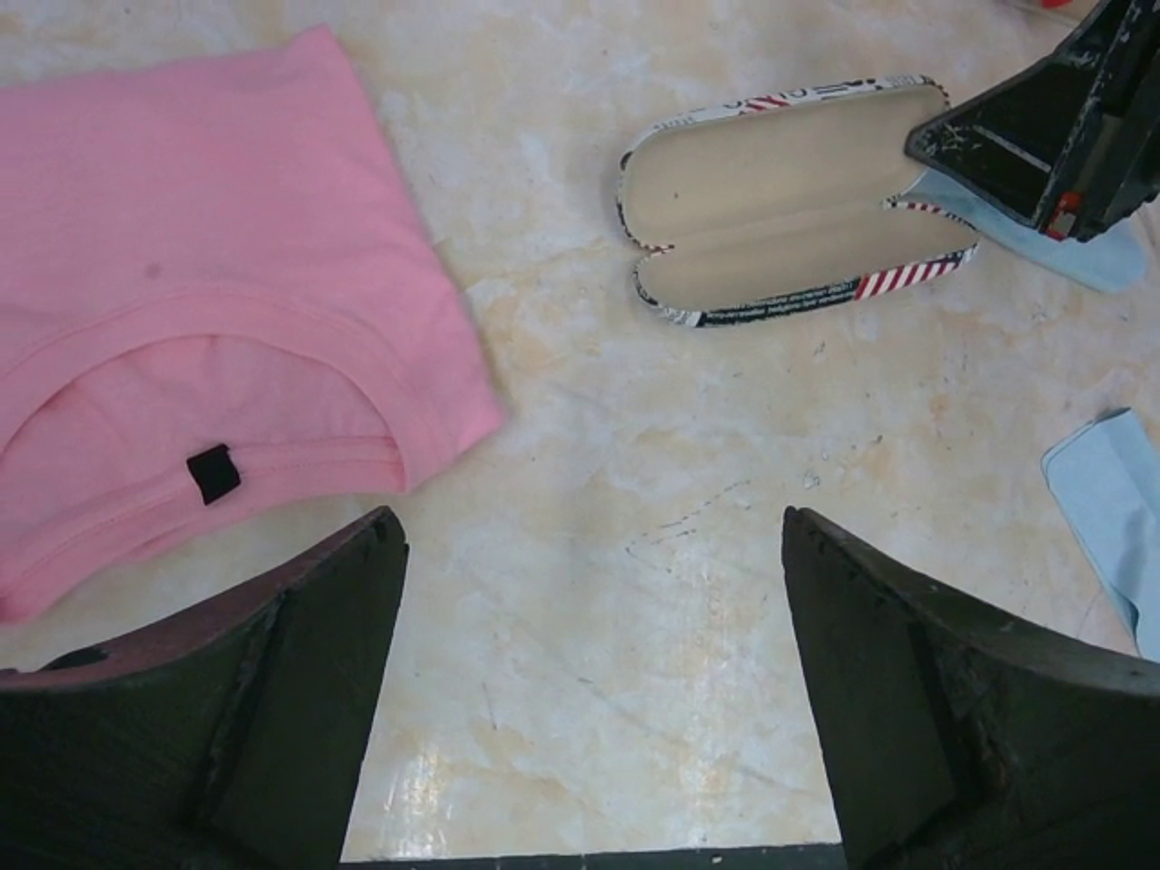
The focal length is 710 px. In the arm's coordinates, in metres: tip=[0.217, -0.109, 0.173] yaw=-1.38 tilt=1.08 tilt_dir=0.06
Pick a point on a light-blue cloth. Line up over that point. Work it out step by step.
Light-blue cloth: pixel (1106, 263)
Spot straight below the gripper: (507, 552)
Error right in the picture ≈ 0.326 m
Error up in the picture ≈ 0.159 m
Picture right, in the arm's axes = (cos(yaw), sin(yaw)) = (cos(-1.38), sin(-1.38)) = (0.190, -0.982)
Picture up, in the arm's axes = (-sin(yaw), cos(yaw)) = (0.982, 0.190)
Move = error right × picture right + error up × picture up = 0.326 × (0.190, -0.982) + 0.159 × (0.982, 0.190) = (0.218, -0.290) m
New position = tip + move = (0.217, -0.109) + (0.218, -0.290) = (0.435, -0.399) m
Distance to move = √(0.218² + (-0.290)²) = 0.363 m
Lined up already (within 0.02 m)? 0.363 ≥ 0.02, so no
